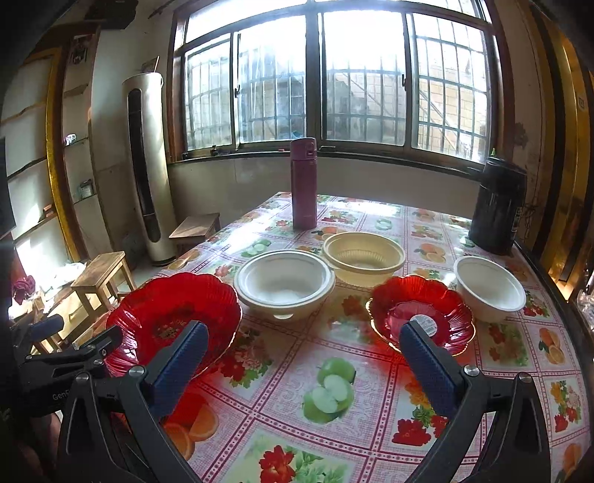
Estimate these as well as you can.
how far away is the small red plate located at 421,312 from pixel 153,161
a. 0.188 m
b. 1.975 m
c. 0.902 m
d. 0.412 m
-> b
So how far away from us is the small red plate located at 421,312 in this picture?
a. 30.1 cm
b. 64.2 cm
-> a
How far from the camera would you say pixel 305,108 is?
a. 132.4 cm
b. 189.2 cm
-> a
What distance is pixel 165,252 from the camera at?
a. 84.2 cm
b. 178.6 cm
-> b
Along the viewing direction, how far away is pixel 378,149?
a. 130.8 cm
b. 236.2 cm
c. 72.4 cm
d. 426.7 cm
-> a
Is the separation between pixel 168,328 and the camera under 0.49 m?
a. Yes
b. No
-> a
